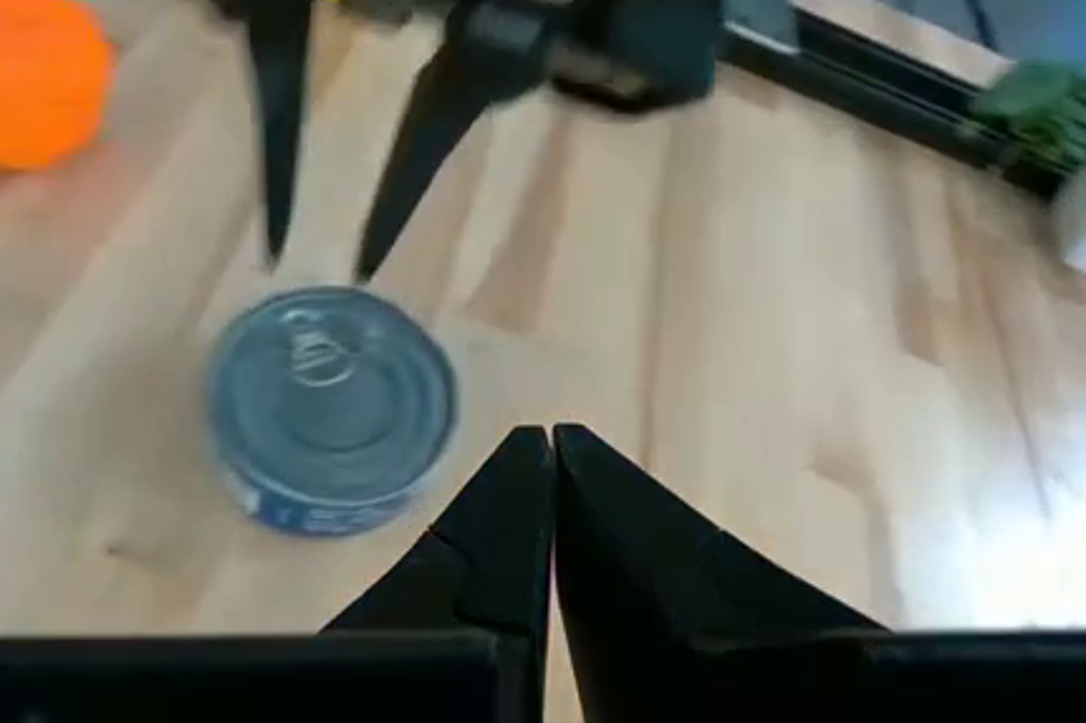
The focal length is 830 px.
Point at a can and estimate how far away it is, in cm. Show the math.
Pixel: (332, 395)
Edges: (208, 412), (455, 412)
Apparent size = 455 - 208 = 247 px
True size ~ 7.8 cm
Distance = focal length * true size / apparent size = 830 * 7.8 / 247 = 26.2 cm
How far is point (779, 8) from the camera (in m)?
0.557
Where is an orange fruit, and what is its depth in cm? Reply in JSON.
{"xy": [6, 59], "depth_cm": 28.8}
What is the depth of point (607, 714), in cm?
8.5
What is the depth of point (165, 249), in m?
0.328
